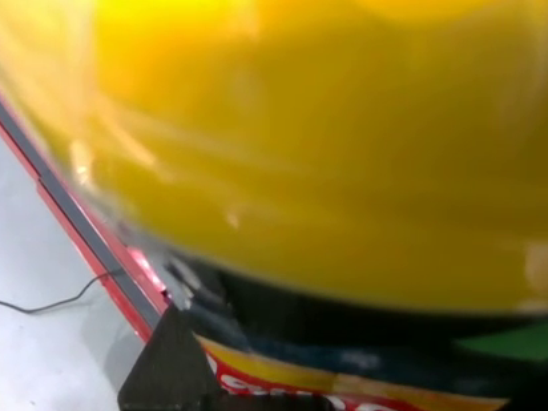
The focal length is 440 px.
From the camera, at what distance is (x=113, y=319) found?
3.884ft

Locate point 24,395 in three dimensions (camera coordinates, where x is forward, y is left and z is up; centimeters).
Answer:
(110.3, 60.7, -46.6)

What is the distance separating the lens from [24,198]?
1.371 meters

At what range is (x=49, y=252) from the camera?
4.199ft

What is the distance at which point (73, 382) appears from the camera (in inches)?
43.81

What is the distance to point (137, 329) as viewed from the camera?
110.7 cm

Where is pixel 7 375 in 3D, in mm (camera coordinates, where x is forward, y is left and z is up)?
(1128, 662, -426)

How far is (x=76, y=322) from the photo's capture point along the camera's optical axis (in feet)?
3.888

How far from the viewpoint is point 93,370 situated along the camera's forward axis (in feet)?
3.690

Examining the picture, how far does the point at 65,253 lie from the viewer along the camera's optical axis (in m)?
1.275

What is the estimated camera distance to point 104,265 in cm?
117.6

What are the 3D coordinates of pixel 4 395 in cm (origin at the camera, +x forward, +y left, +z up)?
(110.5, 65.5, -46.5)
